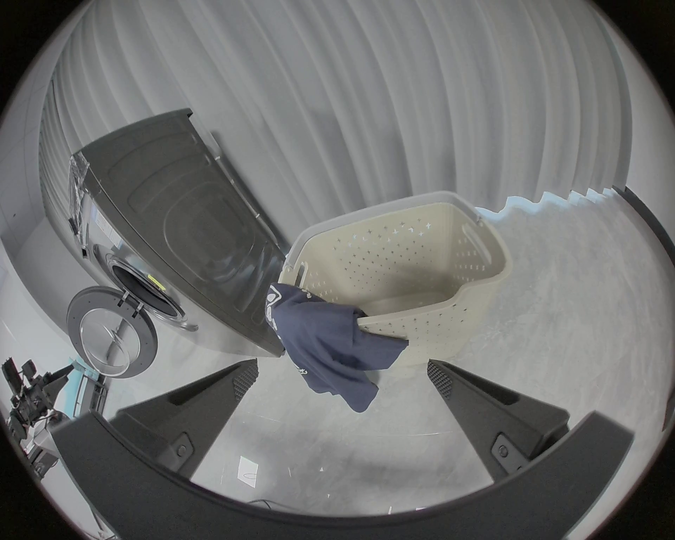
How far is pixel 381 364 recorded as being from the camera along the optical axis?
15.50 inches

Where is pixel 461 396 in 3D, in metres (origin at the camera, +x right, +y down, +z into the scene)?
(0.056, 0.057, 0.062)

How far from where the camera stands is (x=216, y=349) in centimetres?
71.5

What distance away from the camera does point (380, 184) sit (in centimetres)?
66.6

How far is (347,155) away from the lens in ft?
1.971

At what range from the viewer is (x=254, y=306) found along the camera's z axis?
0.547m

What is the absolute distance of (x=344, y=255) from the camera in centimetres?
48.9

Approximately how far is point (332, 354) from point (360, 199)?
0.641 m

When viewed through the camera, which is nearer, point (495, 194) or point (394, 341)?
point (394, 341)

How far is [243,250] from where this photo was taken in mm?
545

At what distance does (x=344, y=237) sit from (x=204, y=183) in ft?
1.442

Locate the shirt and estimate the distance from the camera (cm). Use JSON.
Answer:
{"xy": [326, 338], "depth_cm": 25.4}

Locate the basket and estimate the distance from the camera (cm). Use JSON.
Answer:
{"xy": [422, 322], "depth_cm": 26.5}

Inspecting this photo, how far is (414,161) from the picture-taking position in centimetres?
56.1

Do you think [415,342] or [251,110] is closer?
[415,342]

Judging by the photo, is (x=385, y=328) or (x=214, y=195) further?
(x=214, y=195)

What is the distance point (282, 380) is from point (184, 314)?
389 millimetres

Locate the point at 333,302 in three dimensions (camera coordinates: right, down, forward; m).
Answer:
(-0.013, 0.097, 0.534)

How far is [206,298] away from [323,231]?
13.50 inches
